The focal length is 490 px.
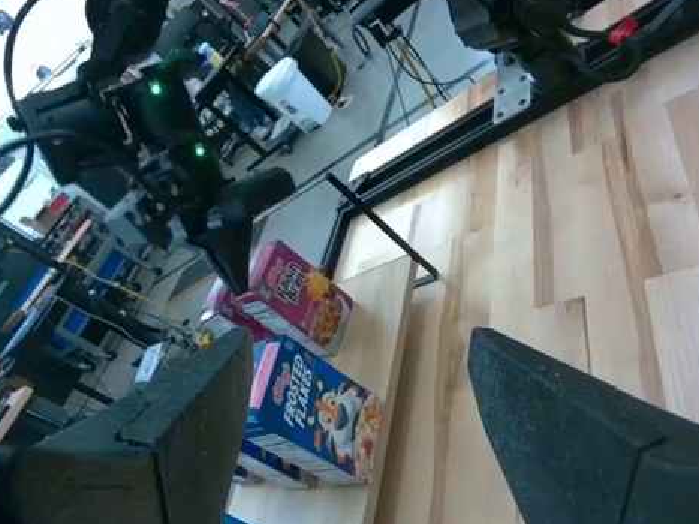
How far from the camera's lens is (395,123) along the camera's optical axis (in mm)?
3237

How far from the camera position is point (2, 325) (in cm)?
286.6

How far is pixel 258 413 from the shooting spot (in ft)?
1.087

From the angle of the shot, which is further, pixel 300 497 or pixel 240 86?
pixel 240 86

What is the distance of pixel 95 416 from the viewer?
0.206 ft

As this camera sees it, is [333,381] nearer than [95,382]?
Yes

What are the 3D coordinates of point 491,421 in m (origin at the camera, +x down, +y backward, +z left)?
(0.031, -0.096, -0.028)

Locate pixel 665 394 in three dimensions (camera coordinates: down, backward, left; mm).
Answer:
(85, -320, -201)

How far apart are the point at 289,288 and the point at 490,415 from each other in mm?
419

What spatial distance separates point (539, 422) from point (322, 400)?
31.2cm

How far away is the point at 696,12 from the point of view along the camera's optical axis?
483mm

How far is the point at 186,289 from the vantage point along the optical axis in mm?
4213

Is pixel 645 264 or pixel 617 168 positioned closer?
pixel 645 264

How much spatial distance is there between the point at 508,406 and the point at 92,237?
586.7 cm

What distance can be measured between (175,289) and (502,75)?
4.278 metres

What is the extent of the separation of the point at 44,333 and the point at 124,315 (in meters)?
0.514

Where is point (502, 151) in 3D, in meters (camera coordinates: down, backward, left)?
(-0.136, -0.614, -0.188)

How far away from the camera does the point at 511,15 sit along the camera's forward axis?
1.710 feet

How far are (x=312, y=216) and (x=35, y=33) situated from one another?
361.8 cm

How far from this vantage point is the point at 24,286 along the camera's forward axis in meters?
2.955

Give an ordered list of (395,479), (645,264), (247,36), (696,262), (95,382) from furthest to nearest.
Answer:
(247,36) > (95,382) > (395,479) > (645,264) > (696,262)

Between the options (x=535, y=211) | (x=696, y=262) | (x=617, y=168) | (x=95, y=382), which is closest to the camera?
(x=696, y=262)

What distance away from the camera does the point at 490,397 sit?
9.7cm
